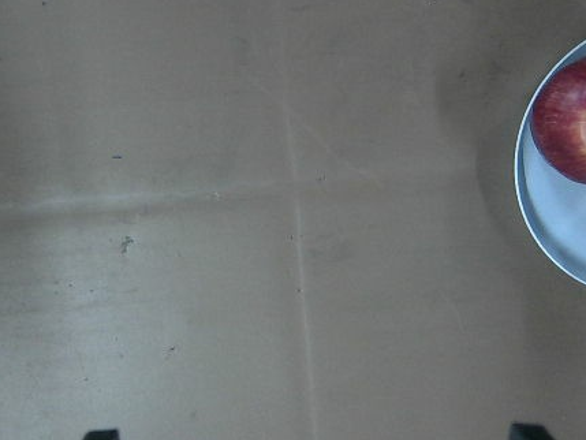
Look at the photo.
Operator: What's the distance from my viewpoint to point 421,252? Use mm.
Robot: 449 mm
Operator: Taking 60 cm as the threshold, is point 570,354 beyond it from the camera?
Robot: No
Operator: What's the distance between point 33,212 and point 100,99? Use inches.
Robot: 3.6 in
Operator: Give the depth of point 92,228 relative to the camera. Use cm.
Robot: 43.8 cm
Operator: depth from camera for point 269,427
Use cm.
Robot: 46.4 cm
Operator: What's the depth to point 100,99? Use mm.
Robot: 425 mm
